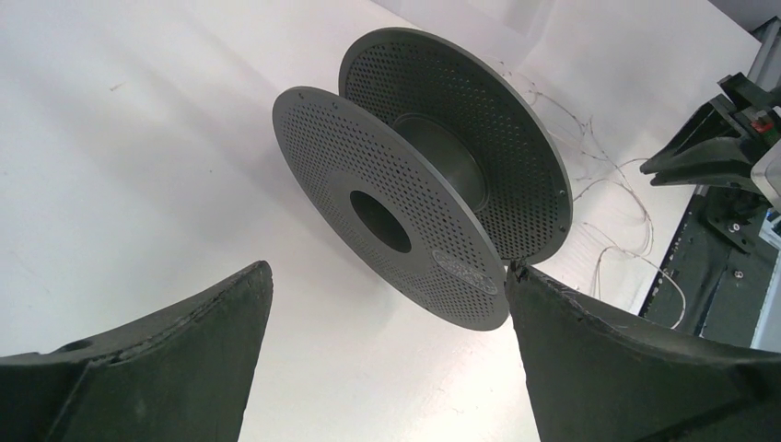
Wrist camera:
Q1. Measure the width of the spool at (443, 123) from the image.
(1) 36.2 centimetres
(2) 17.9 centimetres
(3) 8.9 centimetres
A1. (2) 17.9 centimetres

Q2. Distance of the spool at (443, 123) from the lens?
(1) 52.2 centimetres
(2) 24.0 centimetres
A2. (2) 24.0 centimetres

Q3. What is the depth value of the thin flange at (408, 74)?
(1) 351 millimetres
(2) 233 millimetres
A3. (2) 233 millimetres

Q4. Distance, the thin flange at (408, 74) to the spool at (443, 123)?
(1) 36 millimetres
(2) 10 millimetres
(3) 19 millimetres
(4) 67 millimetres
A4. (1) 36 millimetres

